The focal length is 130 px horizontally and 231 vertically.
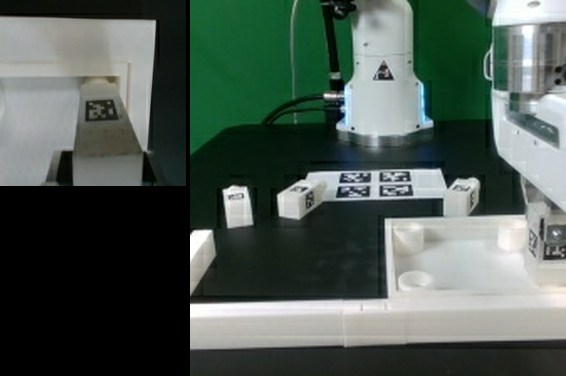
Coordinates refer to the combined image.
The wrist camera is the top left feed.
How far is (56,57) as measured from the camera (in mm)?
111

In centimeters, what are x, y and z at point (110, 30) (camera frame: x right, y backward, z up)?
(1.3, -11.0, 2.9)

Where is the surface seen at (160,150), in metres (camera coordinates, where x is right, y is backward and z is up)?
(0.083, -0.164, -0.041)

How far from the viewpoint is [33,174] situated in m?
0.158

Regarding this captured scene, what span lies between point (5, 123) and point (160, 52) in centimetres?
17.7

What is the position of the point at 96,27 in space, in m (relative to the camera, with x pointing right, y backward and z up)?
(0.002, -0.109, 0.030)

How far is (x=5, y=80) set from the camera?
13.8 cm

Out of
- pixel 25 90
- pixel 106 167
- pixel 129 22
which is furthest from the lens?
pixel 25 90

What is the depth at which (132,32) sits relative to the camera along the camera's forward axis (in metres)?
0.112

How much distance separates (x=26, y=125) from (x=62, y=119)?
4.1 centimetres

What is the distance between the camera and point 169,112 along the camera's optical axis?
0.156 m

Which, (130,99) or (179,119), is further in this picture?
(179,119)

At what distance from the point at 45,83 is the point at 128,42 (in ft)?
0.289

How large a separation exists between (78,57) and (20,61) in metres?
0.048

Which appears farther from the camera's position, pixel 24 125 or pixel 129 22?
pixel 24 125

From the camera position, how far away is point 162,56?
145 mm

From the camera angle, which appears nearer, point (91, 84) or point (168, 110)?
point (91, 84)

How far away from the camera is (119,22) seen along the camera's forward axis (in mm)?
110

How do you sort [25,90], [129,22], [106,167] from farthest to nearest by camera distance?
1. [25,90]
2. [129,22]
3. [106,167]

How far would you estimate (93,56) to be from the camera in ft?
0.371

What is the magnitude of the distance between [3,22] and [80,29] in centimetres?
6.1

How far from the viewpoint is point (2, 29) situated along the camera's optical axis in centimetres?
10.6
